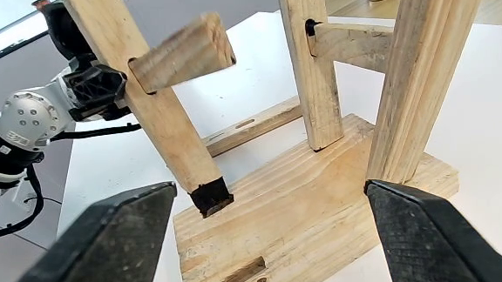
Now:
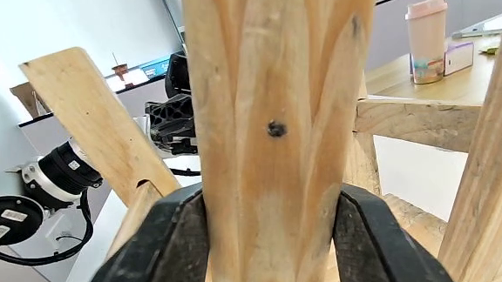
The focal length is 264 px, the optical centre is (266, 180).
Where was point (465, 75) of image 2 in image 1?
out of view
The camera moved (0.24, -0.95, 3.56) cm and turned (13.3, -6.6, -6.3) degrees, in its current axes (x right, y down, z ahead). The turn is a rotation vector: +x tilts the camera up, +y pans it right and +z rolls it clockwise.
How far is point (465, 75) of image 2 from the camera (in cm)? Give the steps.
In image 1: out of view, so can't triangulate
Depth by eye ≈ 54.5 cm
